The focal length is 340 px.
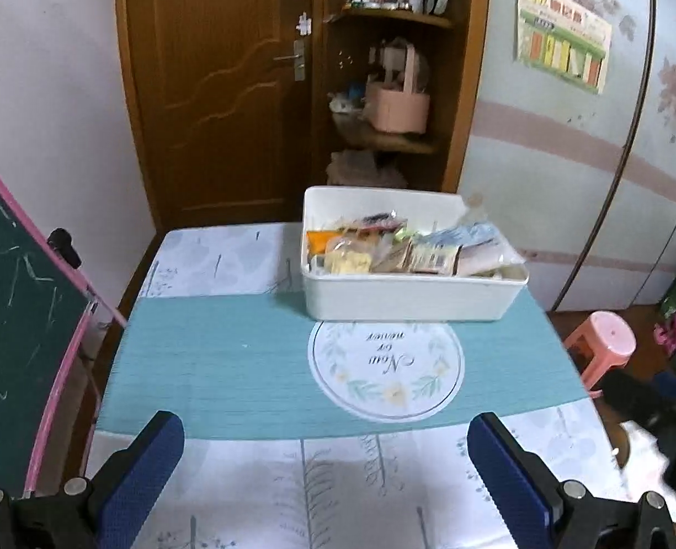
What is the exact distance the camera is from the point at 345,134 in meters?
1.031

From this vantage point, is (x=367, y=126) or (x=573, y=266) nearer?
(x=367, y=126)

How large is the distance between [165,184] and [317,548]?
67.70 inches

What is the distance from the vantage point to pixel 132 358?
383mm

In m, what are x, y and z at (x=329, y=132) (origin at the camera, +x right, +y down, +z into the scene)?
(-0.032, -0.651, 1.458)

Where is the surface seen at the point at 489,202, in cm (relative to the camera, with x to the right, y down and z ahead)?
(51.2, -25.5, 106.0)

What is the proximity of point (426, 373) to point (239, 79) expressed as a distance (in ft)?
4.658

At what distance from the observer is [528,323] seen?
0.476m

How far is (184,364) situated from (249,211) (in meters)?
1.416

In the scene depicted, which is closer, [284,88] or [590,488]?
[590,488]

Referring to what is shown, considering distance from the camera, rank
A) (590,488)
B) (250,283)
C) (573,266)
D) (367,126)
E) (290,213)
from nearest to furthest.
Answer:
(590,488)
(250,283)
(367,126)
(573,266)
(290,213)

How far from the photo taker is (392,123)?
1021mm

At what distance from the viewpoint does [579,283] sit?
135.4 cm

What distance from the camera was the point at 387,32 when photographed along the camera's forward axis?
115.2 centimetres

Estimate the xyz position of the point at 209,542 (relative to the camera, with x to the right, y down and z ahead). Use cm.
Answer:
(-11.9, 24.6, 22.6)

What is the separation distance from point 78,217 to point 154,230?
0.702 meters

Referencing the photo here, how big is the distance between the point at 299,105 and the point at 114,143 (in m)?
0.831

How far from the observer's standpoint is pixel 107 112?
41.93 inches

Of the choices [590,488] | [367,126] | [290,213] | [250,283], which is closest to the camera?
[590,488]

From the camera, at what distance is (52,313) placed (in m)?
0.505

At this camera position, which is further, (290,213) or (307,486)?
(290,213)

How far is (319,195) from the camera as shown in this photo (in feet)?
1.908

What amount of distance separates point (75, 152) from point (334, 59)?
1083mm
